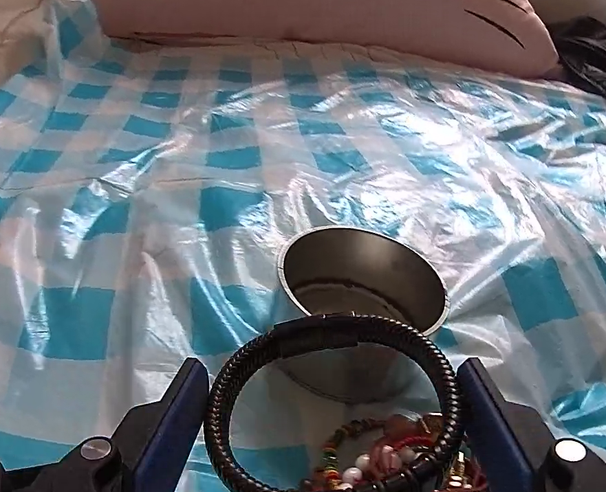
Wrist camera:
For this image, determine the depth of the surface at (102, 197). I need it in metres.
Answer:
0.325 metres
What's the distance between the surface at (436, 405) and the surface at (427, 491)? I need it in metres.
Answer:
0.143 metres
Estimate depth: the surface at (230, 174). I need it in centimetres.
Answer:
38.5 centimetres
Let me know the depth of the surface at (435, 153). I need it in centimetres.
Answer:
48.6 centimetres
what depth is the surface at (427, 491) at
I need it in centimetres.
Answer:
8.7 centimetres
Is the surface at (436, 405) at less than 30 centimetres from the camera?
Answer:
Yep
